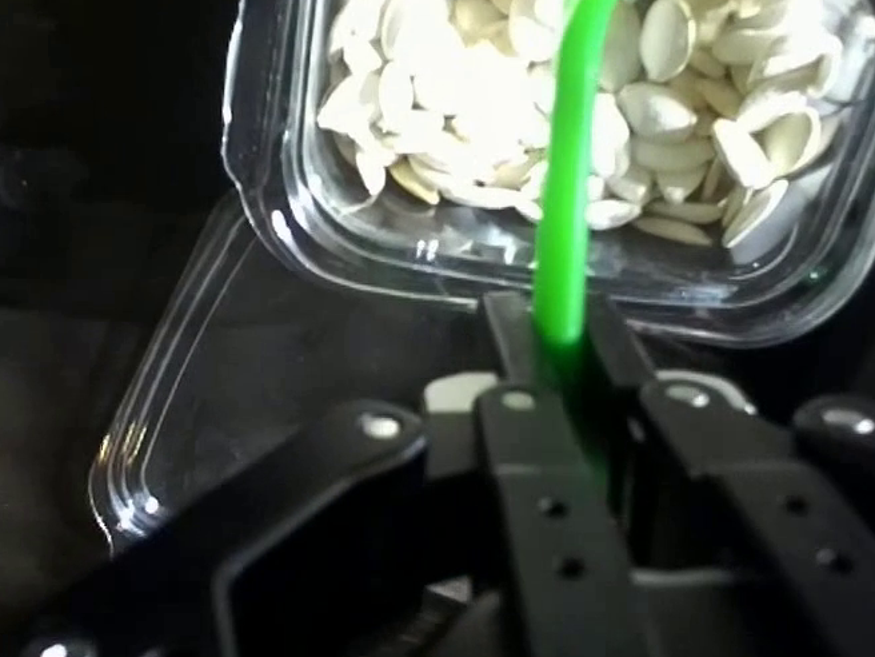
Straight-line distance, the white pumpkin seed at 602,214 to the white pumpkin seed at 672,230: 1.9 cm.
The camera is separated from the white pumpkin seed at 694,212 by 23.2 cm.
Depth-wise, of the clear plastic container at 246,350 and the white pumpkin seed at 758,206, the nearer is the white pumpkin seed.
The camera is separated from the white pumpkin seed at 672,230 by 23.6 cm.
